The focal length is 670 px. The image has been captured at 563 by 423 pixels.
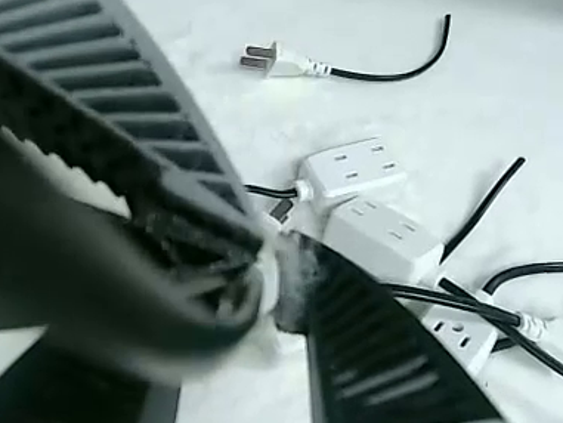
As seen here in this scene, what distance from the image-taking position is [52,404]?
87 millimetres

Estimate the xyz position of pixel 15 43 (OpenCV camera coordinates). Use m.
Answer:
(-0.032, -0.020, 0.079)

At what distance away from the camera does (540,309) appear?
0.329m

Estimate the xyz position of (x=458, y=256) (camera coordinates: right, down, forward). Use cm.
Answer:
(8.7, 2.2, 33.9)

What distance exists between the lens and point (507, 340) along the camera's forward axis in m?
0.316

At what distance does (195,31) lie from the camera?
406 millimetres

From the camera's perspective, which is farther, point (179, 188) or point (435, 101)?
point (435, 101)

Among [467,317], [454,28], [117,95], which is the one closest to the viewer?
[117,95]

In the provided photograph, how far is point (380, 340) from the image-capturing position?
103mm

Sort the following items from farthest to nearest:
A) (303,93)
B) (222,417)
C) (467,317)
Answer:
(303,93) > (467,317) > (222,417)

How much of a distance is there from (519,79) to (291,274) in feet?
1.180

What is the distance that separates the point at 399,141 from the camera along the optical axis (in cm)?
38.1

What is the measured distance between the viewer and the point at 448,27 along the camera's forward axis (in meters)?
0.451

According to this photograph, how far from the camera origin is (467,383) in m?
0.094

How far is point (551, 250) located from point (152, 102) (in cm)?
30.9

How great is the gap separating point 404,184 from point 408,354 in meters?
0.268

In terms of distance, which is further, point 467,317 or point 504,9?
point 504,9

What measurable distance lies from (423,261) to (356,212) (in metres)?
0.037

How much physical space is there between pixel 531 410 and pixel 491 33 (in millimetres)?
262

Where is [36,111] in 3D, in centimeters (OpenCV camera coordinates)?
(-3.1, -1.3, 8.4)

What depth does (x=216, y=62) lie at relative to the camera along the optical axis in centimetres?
39.3

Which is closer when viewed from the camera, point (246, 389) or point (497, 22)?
point (246, 389)

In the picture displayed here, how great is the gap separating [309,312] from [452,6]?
1.341ft
